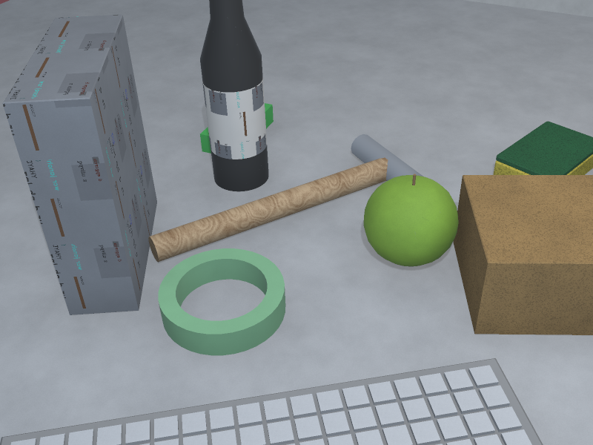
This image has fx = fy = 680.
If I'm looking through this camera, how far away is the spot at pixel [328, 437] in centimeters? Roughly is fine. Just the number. 45
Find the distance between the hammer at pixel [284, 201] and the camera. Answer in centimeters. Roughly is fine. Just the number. 66
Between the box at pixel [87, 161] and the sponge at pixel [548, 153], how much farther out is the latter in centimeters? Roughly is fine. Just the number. 22
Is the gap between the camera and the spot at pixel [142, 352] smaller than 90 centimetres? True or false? true
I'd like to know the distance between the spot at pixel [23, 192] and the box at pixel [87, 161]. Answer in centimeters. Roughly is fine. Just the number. 28
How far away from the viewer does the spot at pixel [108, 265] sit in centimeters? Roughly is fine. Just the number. 54
